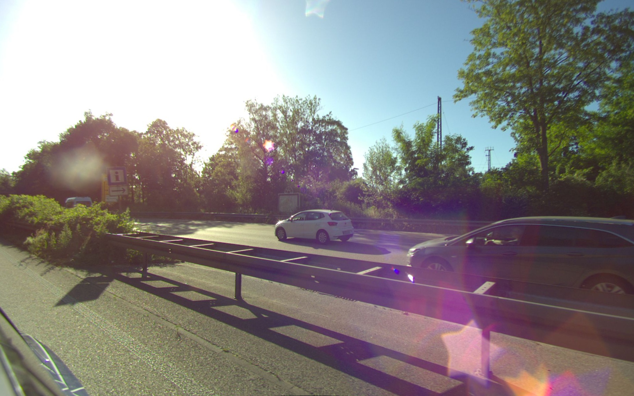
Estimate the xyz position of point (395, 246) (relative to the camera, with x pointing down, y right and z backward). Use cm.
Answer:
(193, 330, -1308)

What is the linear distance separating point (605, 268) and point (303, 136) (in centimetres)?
4265

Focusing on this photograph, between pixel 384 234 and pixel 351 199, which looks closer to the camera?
pixel 384 234

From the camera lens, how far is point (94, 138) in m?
54.1

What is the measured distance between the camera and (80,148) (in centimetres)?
5254

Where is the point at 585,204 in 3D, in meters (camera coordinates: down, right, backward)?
(0.32, 12.40, -14.95)

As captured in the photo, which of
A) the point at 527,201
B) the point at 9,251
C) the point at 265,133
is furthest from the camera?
the point at 265,133

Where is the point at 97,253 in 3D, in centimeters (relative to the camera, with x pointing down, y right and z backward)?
(159, -619, -950)

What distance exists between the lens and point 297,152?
4707cm

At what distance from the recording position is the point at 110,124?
58.2 meters

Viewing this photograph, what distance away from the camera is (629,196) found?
14.4 metres

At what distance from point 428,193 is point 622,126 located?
1497cm

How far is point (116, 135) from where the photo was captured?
5945cm

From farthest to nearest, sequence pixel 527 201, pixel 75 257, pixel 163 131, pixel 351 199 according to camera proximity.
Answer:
pixel 163 131 > pixel 351 199 > pixel 527 201 > pixel 75 257

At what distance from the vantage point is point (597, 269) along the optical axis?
515 cm

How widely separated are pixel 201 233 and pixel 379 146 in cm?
1350

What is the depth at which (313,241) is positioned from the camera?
1435cm

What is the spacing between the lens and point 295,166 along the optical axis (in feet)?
148

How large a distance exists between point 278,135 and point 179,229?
1476 centimetres

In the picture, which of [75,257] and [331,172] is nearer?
[75,257]

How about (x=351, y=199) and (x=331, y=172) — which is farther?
(x=331, y=172)

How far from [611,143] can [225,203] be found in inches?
1354

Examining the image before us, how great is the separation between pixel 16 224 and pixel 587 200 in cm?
2724
